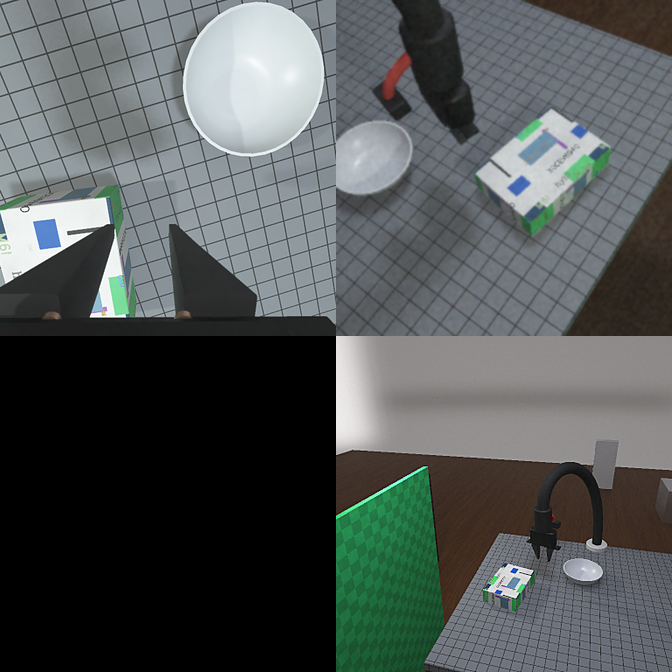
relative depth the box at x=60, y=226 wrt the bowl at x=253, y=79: -4.7 cm
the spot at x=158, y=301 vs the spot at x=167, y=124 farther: the spot at x=158, y=301
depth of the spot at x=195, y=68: 18.1 cm
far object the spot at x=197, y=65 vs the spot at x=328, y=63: the spot at x=328, y=63
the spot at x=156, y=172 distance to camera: 21.7 cm
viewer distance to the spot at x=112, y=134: 20.4 cm
